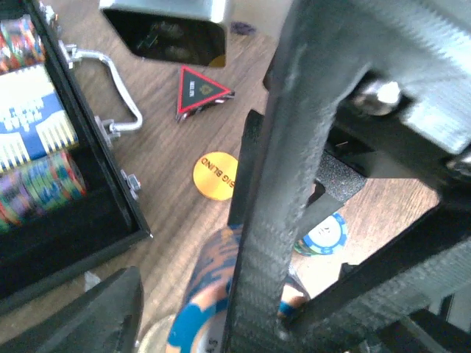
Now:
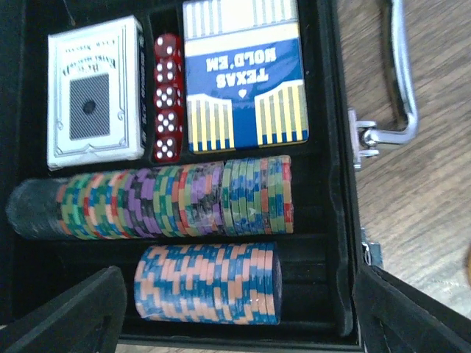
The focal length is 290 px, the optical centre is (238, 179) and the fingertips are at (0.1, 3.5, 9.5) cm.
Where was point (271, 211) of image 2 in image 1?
[60, 177]
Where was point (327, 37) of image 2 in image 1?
[68, 85]
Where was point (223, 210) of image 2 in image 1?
[28, 190]
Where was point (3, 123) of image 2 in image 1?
out of view
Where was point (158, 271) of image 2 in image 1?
out of view
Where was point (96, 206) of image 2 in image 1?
out of view
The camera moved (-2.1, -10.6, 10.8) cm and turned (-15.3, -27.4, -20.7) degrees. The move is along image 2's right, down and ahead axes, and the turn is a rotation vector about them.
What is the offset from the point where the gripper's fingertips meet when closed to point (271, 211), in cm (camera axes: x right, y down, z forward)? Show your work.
In image 1: (60, 177)
Lens distortion: small
With the camera's turn undone = (60, 177) rotated by (15.3, 27.4, 20.7) degrees = (234, 69)
Disparity in y = 69 - 211 = -142 px
Pixels from centre = 69 - 179 = -110 px
Depth = (focal length * move down - pixels from centre * move ahead) / disparity = (290 * (-10.6) - (-110) * 10.8) / (-142) = (-3074 - (-1188)) / (-142) = -1886 / (-142) = 13.3 cm
Right of the camera = (x - centre x) * depth / focal length = (271 - 238) * 13.3 / 290 = 1.5 cm
Down from the camera = (y - centre y) * depth / focal length = (211 - 179) * 13.3 / 290 = 1.5 cm
Offset = (right, down, depth) - fingertips = (1.5, 1.5, 13.3) - (0.1, 3.5, 9.5) = (1.4, -2.0, 3.8) cm
Is that point where the fingertips would close? no
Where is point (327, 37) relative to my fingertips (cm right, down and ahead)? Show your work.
In image 1: (68, 85)
Lens distortion: small
With the camera's turn undone = (68, 85) rotated by (15.3, 27.4, 20.7) degrees = (266, -25)
Disparity in y = -25 - 37 = -62 px
Pixels from centre = -25 - 179 = -204 px
Depth = (focal length * move down - pixels from centre * move ahead) / disparity = (290 * (-10.6) - (-204) * 10.8) / (-62) = (-3074 - (-2203.2)) / (-62) = -870.8 / (-62) = 14.0 cm
Right of the camera = (x - centre x) * depth / focal length = (327 - 238) * 14.0 / 290 = 4.3 cm
Down from the camera = (y - centre y) * depth / focal length = (37 - 179) * 14.0 / 290 = -6.9 cm
Offset = (right, down, depth) - fingertips = (4.3, -6.9, 14.0) - (0.1, 3.5, 9.5) = (4.2, -10.4, 4.5) cm
Is that point where the fingertips would close? no
